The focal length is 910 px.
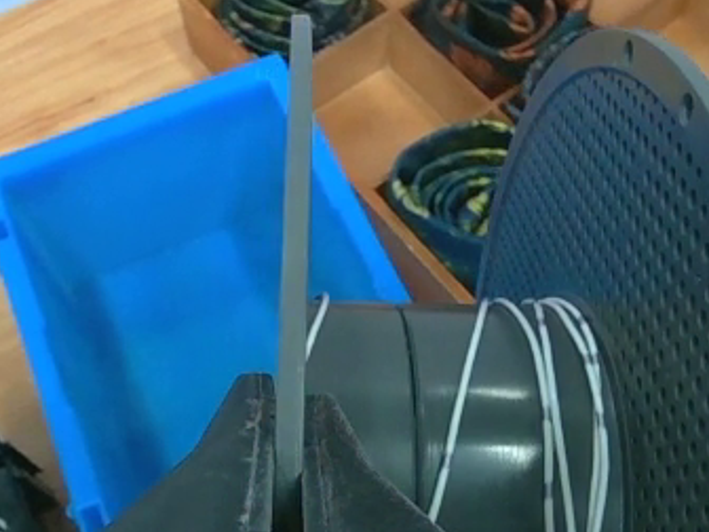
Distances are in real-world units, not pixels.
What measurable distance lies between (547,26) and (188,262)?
234mm

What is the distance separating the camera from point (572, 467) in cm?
16.2

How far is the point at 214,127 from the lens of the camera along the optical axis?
17.06 inches

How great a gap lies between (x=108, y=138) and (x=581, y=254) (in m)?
0.28

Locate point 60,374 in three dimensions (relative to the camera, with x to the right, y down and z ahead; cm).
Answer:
(-11.8, 4.3, 35.5)

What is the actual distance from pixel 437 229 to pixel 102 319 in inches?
7.34

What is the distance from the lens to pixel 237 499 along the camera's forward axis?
0.09 meters

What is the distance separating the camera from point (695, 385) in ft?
0.46

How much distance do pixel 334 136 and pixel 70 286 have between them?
175 millimetres

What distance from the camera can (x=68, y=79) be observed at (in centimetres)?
56.1

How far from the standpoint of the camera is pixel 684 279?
14.5cm

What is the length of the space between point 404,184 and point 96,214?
156 mm

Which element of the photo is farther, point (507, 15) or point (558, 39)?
point (507, 15)

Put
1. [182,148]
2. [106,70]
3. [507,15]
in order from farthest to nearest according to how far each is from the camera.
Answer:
[106,70], [507,15], [182,148]

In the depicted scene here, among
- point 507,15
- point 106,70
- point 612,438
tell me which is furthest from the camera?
point 106,70

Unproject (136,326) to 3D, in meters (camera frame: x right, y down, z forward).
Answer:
(-0.118, 0.032, 0.483)

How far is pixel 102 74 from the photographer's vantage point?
56.3cm

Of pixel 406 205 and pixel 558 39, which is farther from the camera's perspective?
pixel 558 39

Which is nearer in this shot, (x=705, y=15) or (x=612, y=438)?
(x=612, y=438)

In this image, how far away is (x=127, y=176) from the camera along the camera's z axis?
435 mm

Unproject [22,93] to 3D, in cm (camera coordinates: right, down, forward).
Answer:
(-20.7, -10.7, 55.6)

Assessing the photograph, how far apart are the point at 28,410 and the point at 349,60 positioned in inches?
10.42

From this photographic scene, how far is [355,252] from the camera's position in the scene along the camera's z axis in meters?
0.39
